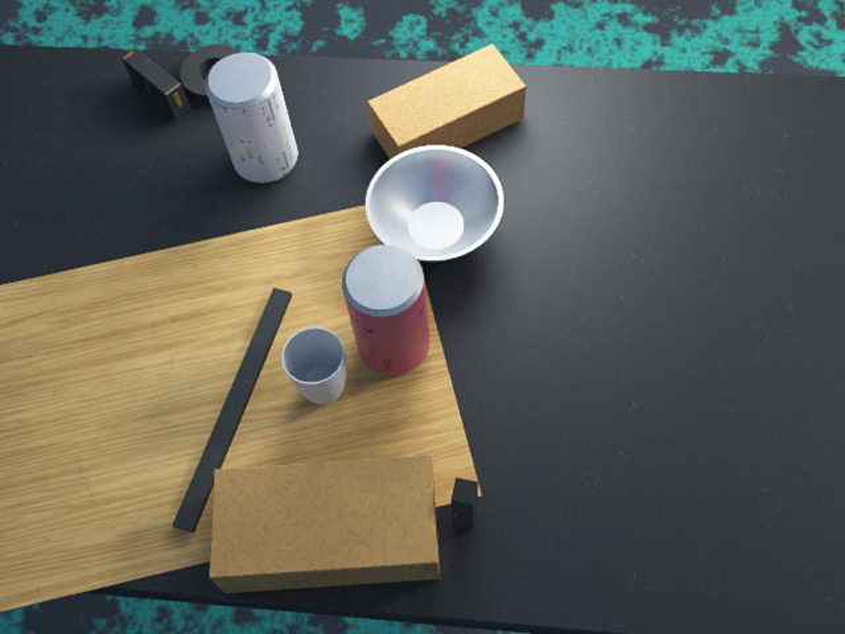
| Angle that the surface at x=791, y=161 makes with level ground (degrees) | 0 |
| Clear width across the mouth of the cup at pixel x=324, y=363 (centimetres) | 5 |
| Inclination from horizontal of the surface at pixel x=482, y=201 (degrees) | 49 |
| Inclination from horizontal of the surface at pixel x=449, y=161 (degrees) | 58 |
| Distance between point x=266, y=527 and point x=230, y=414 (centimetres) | 13 |
